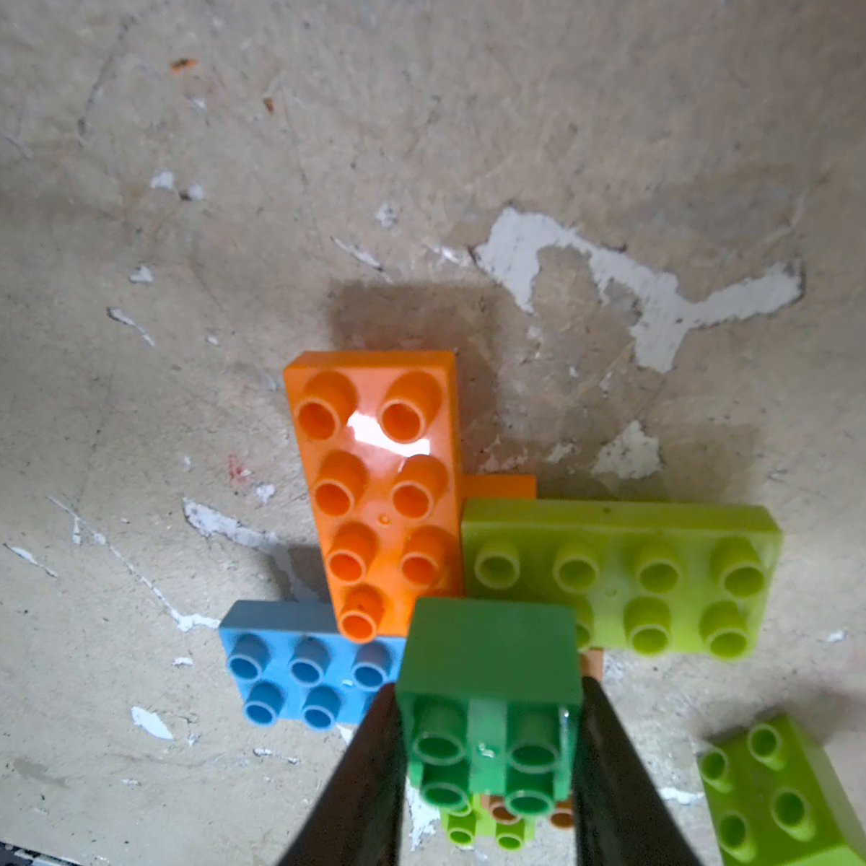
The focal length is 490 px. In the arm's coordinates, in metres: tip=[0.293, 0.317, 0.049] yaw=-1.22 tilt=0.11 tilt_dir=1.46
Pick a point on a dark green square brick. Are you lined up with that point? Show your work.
Dark green square brick: pixel (488, 704)
Spot straight below the gripper: (484, 708)
Gap right in the image ≈ 0.001 m
Gap up in the image ≈ 0.011 m
Image right, in the arm's axes = (cos(yaw), sin(yaw)) = (cos(-1.22), sin(-1.22)) = (0.344, -0.939)
Image up, in the arm's axes = (-sin(yaw), cos(yaw)) = (0.939, 0.344)
Move = gap right * image right + gap up * image up = 0.001 * (0.344, -0.939) + 0.011 * (0.939, 0.344) = (0.011, 0.003) m
Goal = tip + move = (0.293, 0.317) + (0.011, 0.003) = (0.304, 0.320) m
Distance to move = sqrt(0.011^2 + 0.003^2) = 0.011 m
Lined up (within 0.02 m)? 0.011 < 0.02, so yes
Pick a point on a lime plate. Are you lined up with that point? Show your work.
Lime plate: pixel (617, 574)
Spot straight below the gripper: (484, 708)
Gap right in the image ≈ 0.025 m
Gap up in the image ≈ 0.020 m
Image right, in the arm's axes = (cos(yaw), sin(yaw)) = (cos(-1.22), sin(-1.22)) = (0.344, -0.939)
Image up, in the arm's axes = (-sin(yaw), cos(yaw)) = (0.939, 0.344)
Move = gap right * image right + gap up * image up = 0.025 * (0.344, -0.939) + 0.020 * (0.939, 0.344) = (0.027, -0.017) m
Goal = tip + move = (0.293, 0.317) + (0.027, -0.017) = (0.320, 0.300) m
Distance to move = sqrt(0.027^2 + (-0.017)^2) = 0.032 m
Lined up (within 0.02 m)? 0.032 >= 0.02, so no
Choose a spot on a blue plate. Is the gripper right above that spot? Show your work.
Blue plate: pixel (301, 667)
Spot straight below the gripper: (484, 708)
Gap right in the image ≈ -0.048 m
Gap up in the image ≈ -0.015 m, ignoring height (the point only appears above the landing spot because of the viewpoint)
Image right, in the arm's axes = (cos(yaw), sin(yaw)) = (cos(-1.22), sin(-1.22)) = (0.344, -0.939)
Image up, in the arm's axes = (-sin(yaw), cos(yaw)) = (0.939, 0.344)
Move = gap right * image right + gap up * image up = -0.048 * (0.344, -0.939) + (-0.015) * (0.939, 0.344) = (-0.031, 0.040) m
Goal = tip + move = (0.293, 0.317) + (-0.031, 0.040) = (0.262, 0.357) m
Distance to move = sqrt((-0.031)^2 + 0.040^2) = 0.051 m
Lined up (within 0.02 m)? 0.051 >= 0.02, so no
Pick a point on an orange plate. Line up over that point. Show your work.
Orange plate: pixel (376, 480)
Spot straight below the gripper: (484, 708)
Gap right in the image ≈ -0.024 m
Gap up in the image ≈ 0.036 m
Image right, in the arm's axes = (cos(yaw), sin(yaw)) = (cos(-1.22), sin(-1.22)) = (0.344, -0.939)
Image up, in the arm's axes = (-sin(yaw), cos(yaw)) = (0.939, 0.344)
Move = gap right * image right + gap up * image up = -0.024 * (0.344, -0.939) + 0.036 * (0.939, 0.344) = (0.026, 0.035) m
Goal = tip + move = (0.293, 0.317) + (0.026, 0.035) = (0.319, 0.352) m
Distance to move = sqrt(0.026^2 + 0.035^2) = 0.044 m
Lined up to begin with (within 0.02 m)? 0.044 >= 0.02, so no
